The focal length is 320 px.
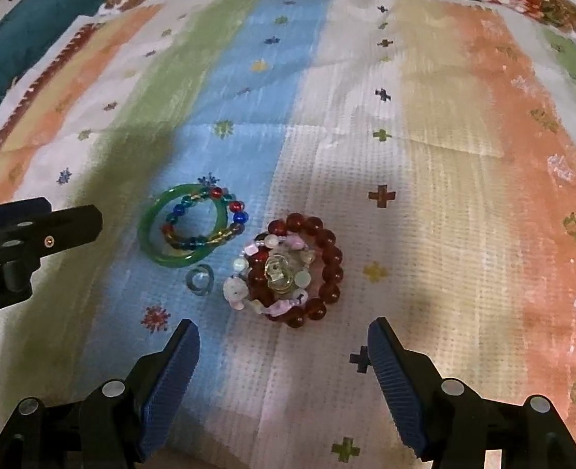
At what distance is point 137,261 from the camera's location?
0.760ft

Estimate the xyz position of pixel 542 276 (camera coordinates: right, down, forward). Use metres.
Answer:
(0.191, 0.029, 0.182)

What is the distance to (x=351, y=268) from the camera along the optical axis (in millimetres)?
206

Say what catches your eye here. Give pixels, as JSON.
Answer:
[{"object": "teal cushion", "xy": [20, 44]}]

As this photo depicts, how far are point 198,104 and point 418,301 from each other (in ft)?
0.930

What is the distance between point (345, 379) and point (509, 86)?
0.364 meters

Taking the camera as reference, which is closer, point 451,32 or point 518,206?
point 518,206

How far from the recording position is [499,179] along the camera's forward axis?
222 mm

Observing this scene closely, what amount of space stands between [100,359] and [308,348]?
0.155m

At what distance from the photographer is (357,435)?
0.513 feet

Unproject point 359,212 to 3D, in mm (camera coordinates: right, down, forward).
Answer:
(51, -16, 225)

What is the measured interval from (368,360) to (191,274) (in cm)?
13.5

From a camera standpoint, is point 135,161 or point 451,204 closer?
point 451,204

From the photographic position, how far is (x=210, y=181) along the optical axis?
260 millimetres

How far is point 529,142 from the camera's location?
0.782 feet

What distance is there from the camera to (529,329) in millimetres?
168

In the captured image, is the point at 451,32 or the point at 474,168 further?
the point at 451,32

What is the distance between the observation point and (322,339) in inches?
7.37
